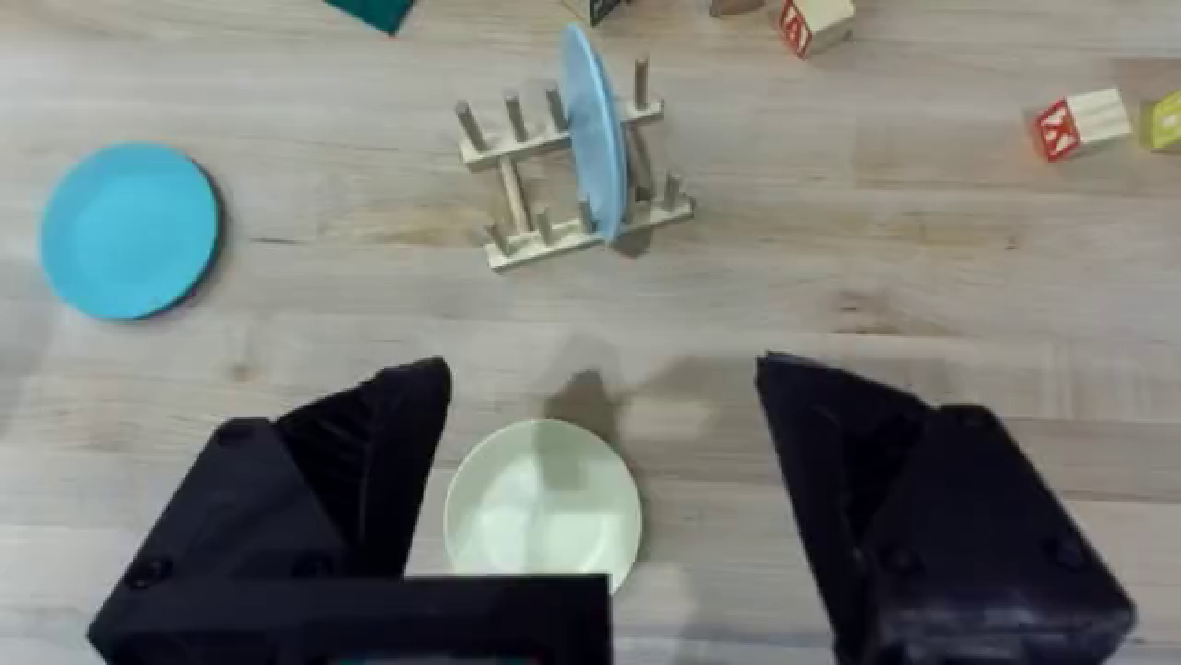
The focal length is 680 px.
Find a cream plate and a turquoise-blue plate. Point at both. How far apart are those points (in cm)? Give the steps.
Cream plate: pixel (545, 503), depth ≈ 39.3 cm
Turquoise-blue plate: pixel (128, 233), depth ≈ 42.9 cm
Difference in the image plane ≈ 31.4 cm
Depth difference = 42.9 - 39.3 = 3.6 cm
Total distance = √(difference in the image plane² + depth difference²) = √(31.4² + 3.6²) = 31.6 cm
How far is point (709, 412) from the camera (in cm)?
40.2
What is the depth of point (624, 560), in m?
0.38
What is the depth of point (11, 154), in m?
0.44
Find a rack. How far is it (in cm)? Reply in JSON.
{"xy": [552, 176], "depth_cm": 42.6}
